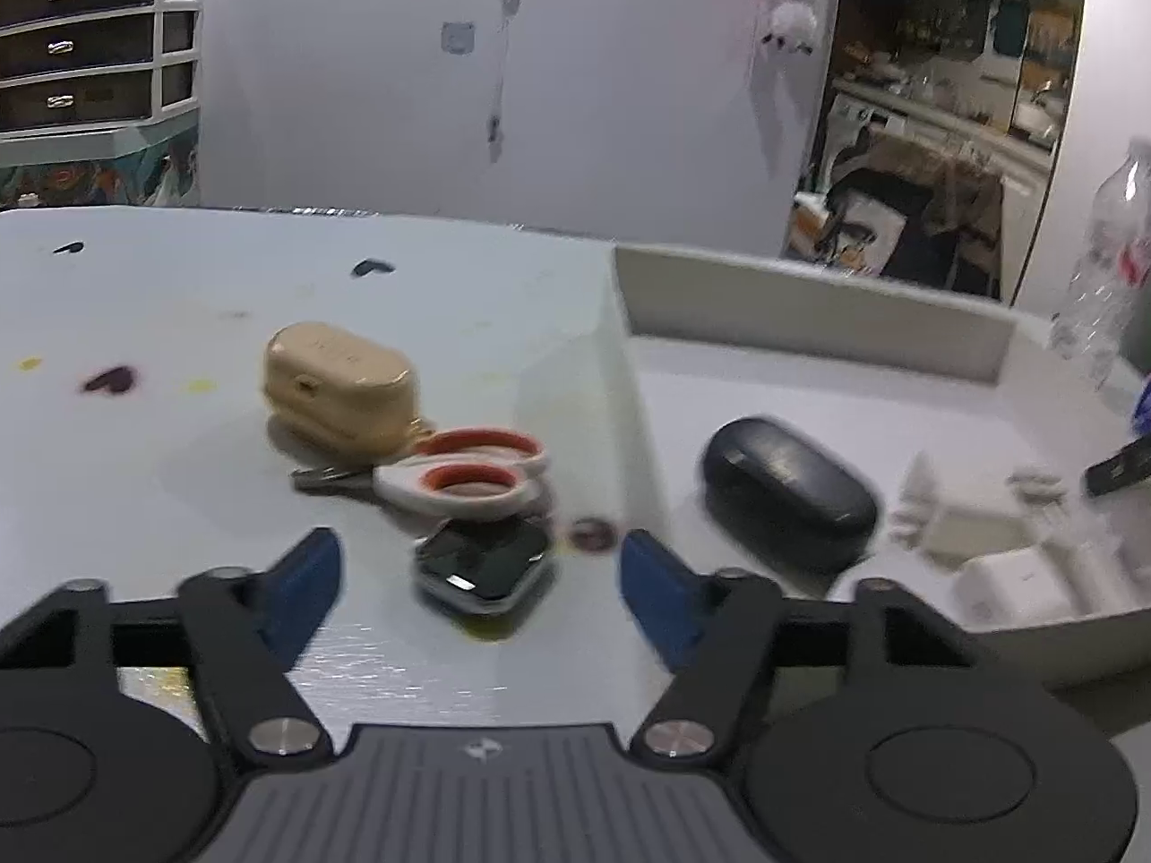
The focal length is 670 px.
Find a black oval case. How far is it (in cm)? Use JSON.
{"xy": [788, 495], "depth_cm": 22.2}
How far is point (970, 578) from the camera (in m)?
0.20
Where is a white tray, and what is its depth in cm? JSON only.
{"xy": [806, 307], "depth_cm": 37.6}
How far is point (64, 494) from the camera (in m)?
0.23
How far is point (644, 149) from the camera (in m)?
1.11
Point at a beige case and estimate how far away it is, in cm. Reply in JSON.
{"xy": [340, 392], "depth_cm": 25.2}
